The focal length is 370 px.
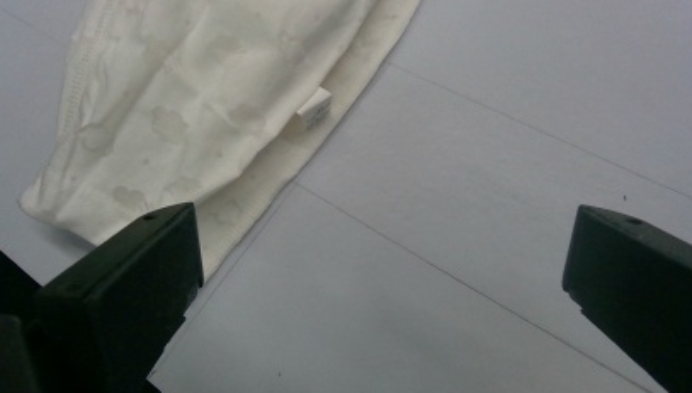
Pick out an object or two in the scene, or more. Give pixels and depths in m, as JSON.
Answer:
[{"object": "small white tag", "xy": [315, 108], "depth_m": 0.183}]

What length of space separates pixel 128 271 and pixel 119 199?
0.123 metres

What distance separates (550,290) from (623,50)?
0.496 ft

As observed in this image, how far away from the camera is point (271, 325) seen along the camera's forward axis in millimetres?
161

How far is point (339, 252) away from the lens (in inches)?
6.78

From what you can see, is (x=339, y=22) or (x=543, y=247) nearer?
(x=543, y=247)

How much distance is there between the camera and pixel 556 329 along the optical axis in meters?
0.154

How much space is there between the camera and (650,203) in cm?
17.3

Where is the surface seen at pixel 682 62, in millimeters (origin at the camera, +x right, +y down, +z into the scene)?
(187, -75, 204)

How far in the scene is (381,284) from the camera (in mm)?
165

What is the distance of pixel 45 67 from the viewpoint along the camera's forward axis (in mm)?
228

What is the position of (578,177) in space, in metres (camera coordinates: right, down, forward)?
(0.114, -0.009, 0.180)

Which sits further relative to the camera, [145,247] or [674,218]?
[674,218]

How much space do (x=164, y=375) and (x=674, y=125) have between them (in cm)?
27.2

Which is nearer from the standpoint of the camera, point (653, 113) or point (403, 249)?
point (403, 249)

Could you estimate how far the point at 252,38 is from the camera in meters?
0.172

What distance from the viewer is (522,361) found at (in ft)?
0.491

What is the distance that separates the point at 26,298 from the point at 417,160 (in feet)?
0.653
